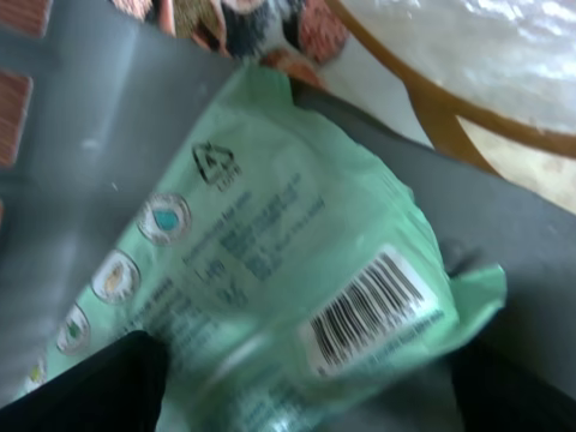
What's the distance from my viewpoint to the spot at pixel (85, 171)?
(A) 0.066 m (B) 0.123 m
B
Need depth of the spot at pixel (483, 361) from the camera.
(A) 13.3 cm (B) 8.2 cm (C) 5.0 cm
B
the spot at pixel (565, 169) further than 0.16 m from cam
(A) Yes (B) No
B
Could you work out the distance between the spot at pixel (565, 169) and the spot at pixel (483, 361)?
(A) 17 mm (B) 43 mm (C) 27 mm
B
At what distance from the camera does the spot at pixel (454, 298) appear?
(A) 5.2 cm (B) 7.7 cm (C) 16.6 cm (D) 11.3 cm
B
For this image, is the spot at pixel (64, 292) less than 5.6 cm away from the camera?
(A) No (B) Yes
A
